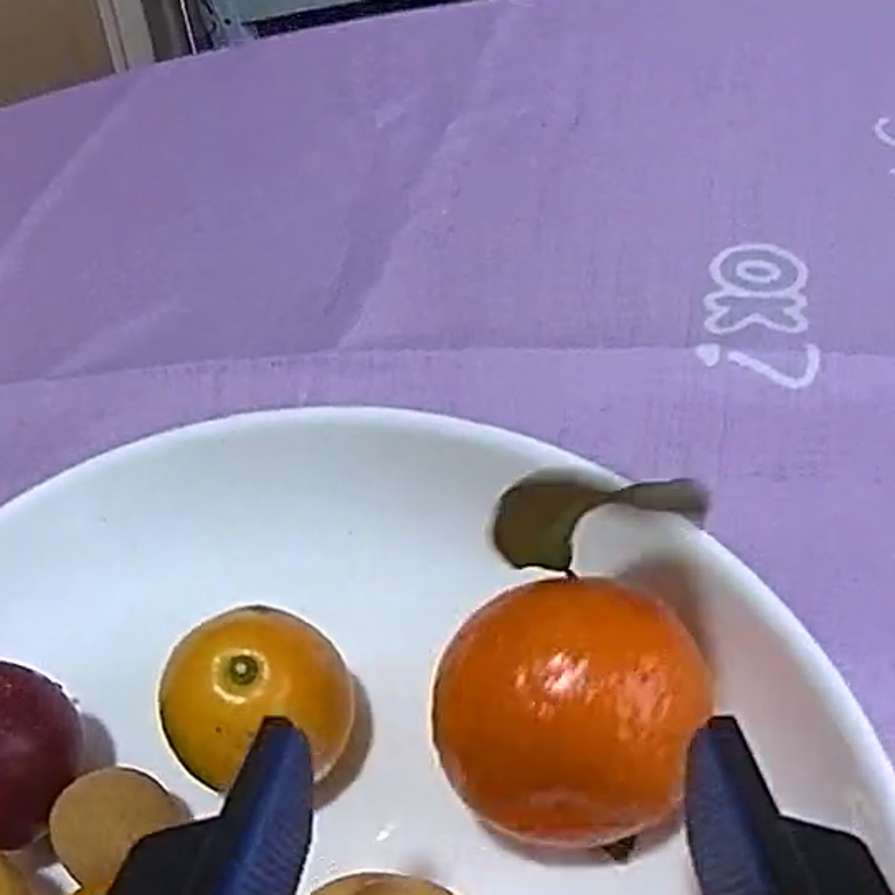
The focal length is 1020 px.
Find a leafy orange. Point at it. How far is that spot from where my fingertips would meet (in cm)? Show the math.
Where the fingertips would meet: at (501, 774), depth ≈ 12.9 cm
Leafy orange: at (572, 714), depth ≈ 15.3 cm
Forward = object depth - fingertip depth = 15.3 - 12.9 = 2.4 cm
Right of the fingertips ≈ 1.1 cm
Down from the fingertips ≈ -0.3 cm
Total distance = √(forward² + right² + down²) = √(2.4² + 1.1² + (-0.3)²) = 2.7 cm
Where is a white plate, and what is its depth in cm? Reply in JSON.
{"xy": [213, 532], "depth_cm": 22.6}
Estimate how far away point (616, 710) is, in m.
0.15
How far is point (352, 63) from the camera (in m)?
0.42
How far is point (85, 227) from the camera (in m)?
0.38
